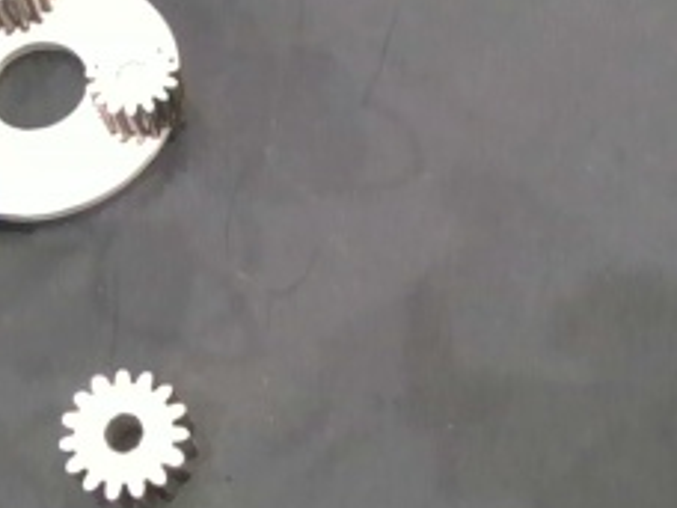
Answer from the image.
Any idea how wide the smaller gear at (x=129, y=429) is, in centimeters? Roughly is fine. The true width of the smaller gear at (x=129, y=429) is 5 centimeters.
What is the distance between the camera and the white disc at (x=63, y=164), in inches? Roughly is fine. The distance between the lens and the white disc at (x=63, y=164) is 18 inches.
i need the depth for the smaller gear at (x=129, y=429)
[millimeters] The smaller gear at (x=129, y=429) has a depth from the camera of 405 millimeters.
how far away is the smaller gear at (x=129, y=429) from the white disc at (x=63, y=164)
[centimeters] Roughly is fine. Taking depth into account, the white disc at (x=63, y=164) and the smaller gear at (x=129, y=429) are 13 centimeters apart.
